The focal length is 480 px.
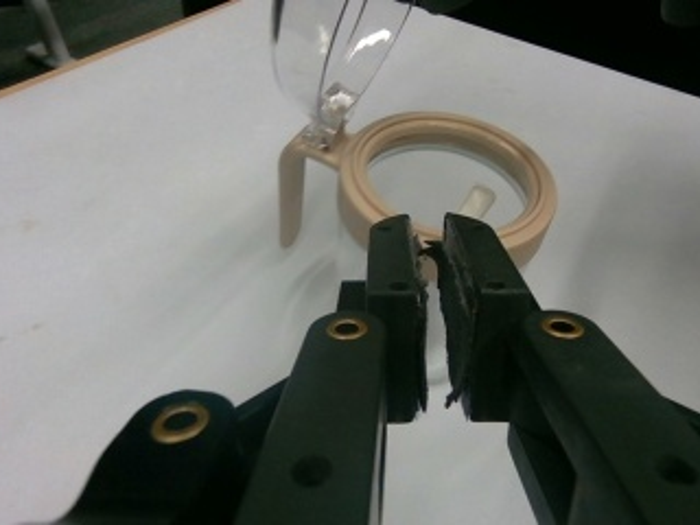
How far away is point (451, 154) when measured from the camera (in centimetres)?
19.6

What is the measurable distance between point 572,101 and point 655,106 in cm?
8.0

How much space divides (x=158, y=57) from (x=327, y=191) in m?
0.216

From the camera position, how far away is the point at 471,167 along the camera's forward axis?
19.3 centimetres

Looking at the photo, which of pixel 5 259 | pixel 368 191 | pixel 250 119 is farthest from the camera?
pixel 250 119

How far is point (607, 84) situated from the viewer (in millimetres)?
424

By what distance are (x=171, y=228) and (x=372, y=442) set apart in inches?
9.70

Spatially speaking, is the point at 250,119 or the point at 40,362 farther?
the point at 250,119

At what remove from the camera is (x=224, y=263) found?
25.9cm

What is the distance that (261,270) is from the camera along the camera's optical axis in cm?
25.7

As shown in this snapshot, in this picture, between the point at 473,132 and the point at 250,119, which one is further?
the point at 250,119

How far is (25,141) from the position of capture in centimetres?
32.1

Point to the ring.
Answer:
[530, 191]

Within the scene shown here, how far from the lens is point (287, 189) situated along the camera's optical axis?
20.8cm

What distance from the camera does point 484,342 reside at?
0.079 m

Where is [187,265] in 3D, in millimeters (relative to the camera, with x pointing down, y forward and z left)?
(2, 257, 85)

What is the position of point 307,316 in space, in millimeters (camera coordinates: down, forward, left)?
(27, 239, 21)

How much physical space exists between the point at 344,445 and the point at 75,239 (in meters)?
0.261
